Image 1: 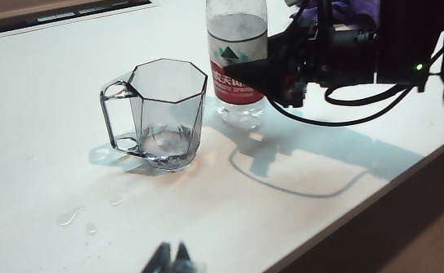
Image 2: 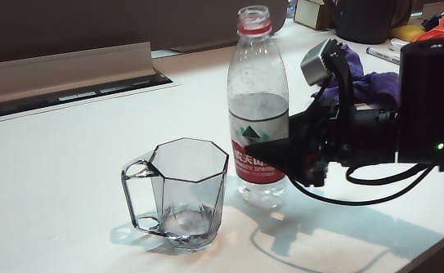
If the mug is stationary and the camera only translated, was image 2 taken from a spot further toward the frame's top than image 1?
yes

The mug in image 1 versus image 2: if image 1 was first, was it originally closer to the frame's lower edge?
no

